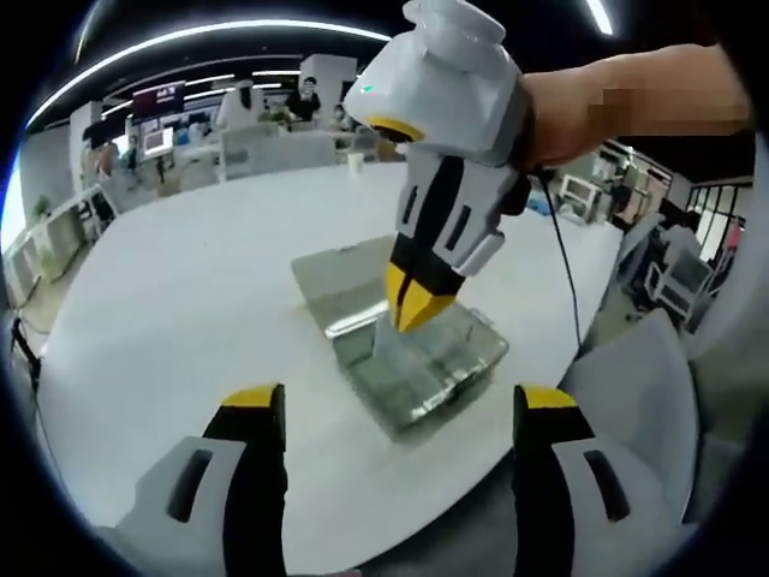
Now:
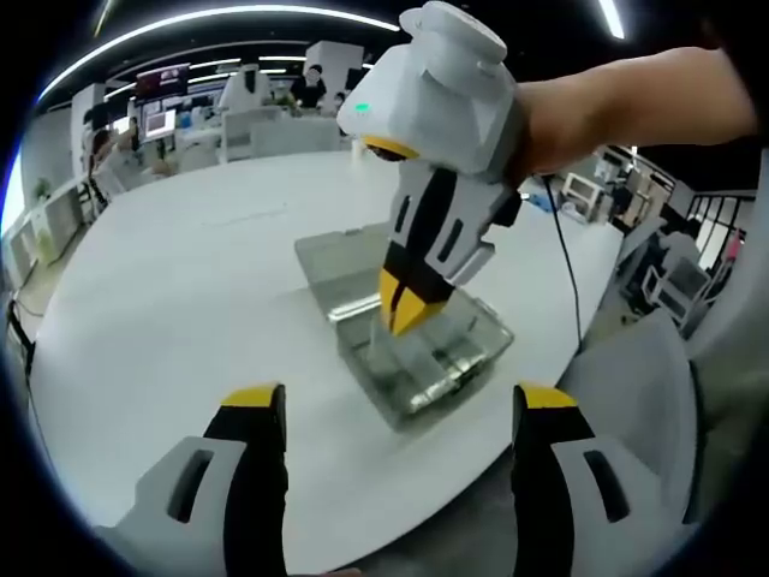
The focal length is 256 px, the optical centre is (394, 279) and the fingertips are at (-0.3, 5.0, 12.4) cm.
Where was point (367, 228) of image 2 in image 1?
[362, 245]
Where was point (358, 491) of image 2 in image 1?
[357, 500]
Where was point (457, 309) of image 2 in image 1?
[453, 320]
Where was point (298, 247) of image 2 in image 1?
[295, 266]
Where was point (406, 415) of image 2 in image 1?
[405, 425]
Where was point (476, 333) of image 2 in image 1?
[472, 343]
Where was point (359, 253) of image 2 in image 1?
[355, 268]
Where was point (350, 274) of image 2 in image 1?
[346, 290]
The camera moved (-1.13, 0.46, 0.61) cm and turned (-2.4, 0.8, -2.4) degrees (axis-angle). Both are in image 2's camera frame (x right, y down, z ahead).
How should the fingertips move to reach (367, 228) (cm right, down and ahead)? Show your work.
In image 1: (362, 245)
Lens distortion: small
With the camera's turn undone = (362, 245) rotated by (2.4, -0.8, 2.4) degrees = (360, 233)
Shift in x = 360 - 367 = -7 px, too small to triangulate
Depth by eye ≈ 35.0 cm
Right of the camera ≈ -3.9 cm
Down from the camera ≈ -7.0 cm
From the fingertips = (right, down, depth) - fingertips = (-3.9, -7.0, 35.0) - (-0.3, 5.0, 12.4) = (-3.6, -12.0, 22.6) cm
Would the fingertips close on that exact spot? no
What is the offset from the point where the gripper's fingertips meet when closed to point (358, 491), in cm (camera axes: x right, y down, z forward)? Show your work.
In image 1: (357, 500)
Lens distortion: too large to triangulate
Depth by eye ≈ 15.7 cm
Right of the camera ≈ -3.0 cm
Down from the camera ≈ 17.6 cm
From the fingertips = (right, down, depth) - fingertips = (-3.0, 17.6, 15.7) - (-0.3, 5.0, 12.4) = (-2.7, 12.6, 3.3) cm
Would the fingertips close on that exact spot? no
